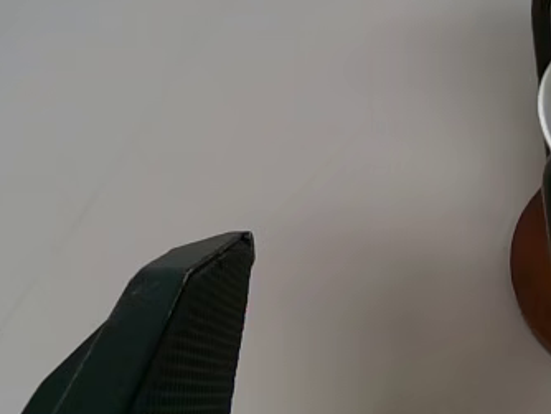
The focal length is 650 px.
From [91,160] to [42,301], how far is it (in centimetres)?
9.0

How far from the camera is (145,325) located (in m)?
0.072

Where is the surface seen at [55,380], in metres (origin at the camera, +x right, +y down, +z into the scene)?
(-0.022, 0.017, 0.068)

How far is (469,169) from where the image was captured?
0.296 meters

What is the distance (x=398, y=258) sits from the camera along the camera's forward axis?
11.18 inches

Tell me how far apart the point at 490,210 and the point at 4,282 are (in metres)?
0.260

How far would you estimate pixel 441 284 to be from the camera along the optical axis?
26.9cm

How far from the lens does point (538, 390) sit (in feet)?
0.758

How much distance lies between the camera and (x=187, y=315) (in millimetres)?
77

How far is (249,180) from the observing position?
0.345 m

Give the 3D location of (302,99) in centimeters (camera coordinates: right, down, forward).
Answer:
(1.6, -6.0, 36.3)

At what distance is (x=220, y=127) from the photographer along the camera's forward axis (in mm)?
376

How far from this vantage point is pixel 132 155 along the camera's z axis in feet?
1.283

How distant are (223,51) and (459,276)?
0.726ft

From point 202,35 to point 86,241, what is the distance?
0.509 feet

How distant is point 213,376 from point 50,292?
29.0cm

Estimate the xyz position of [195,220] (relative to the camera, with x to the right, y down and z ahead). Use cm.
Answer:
(-4.0, 0.7, 34.3)
